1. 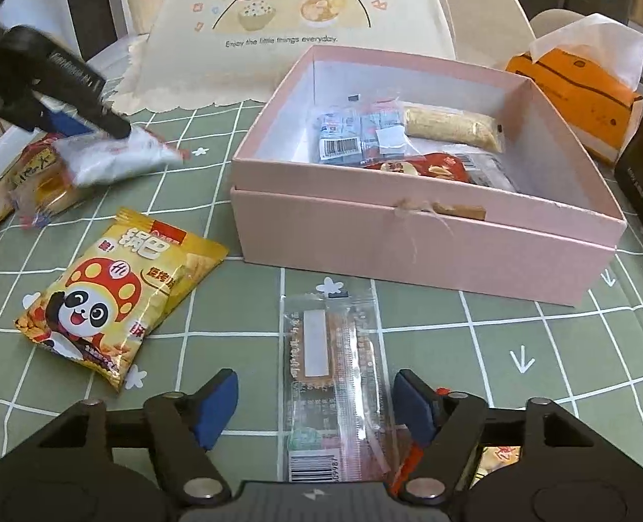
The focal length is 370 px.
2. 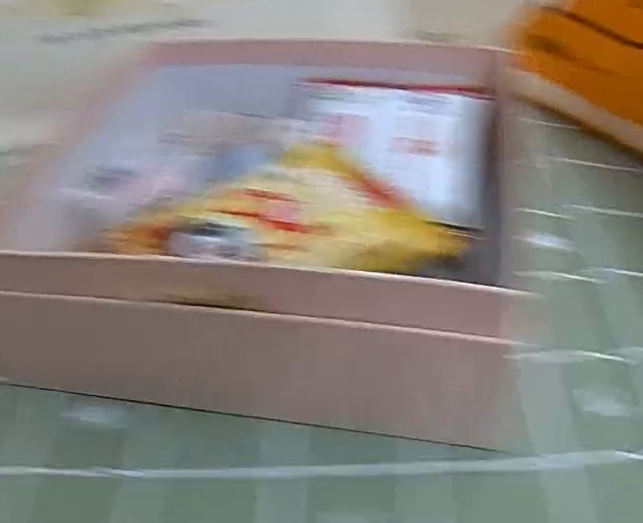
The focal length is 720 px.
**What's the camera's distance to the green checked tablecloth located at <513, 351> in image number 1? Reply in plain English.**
Looks like 172 millimetres.

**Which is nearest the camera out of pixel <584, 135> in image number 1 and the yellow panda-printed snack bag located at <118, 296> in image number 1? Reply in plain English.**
The yellow panda-printed snack bag located at <118, 296> in image number 1 is closer.

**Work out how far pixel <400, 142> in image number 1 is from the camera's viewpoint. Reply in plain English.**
That's 257 millimetres.

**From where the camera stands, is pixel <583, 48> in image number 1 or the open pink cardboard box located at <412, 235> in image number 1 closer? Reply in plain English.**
The open pink cardboard box located at <412, 235> in image number 1 is in front.

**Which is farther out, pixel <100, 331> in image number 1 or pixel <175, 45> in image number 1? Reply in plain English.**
pixel <175, 45> in image number 1

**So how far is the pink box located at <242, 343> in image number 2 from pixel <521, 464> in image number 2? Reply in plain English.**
Best guess: 101 millimetres.

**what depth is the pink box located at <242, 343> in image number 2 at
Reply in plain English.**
About 234 millimetres.

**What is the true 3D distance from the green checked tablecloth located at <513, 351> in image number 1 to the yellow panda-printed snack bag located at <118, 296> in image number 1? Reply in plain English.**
It comes to 200 millimetres.

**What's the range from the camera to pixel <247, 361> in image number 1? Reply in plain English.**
Roughly 170 millimetres.

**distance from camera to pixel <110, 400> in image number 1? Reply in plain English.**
Approximately 153 millimetres.

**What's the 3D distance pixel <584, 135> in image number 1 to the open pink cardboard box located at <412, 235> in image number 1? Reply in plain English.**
Approximately 291 millimetres.

